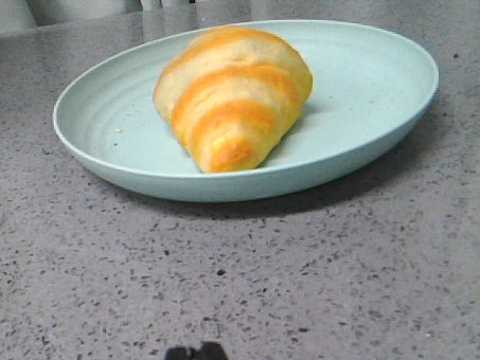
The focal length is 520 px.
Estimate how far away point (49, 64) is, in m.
0.437
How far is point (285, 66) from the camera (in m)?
0.260
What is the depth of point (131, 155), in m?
0.282
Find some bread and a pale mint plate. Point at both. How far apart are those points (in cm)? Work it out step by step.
Bread: pixel (231, 94), depth ≈ 24.3 cm
Pale mint plate: pixel (375, 76), depth ≈ 30.4 cm
Offset in the image plane ≈ 9.2 cm
Depth offset = 30.4 − 24.3 = 6.1 cm
Distance = √(offset in the image plane² + depth offset²) = √(9.2² + 6.1²) = 11.0 cm
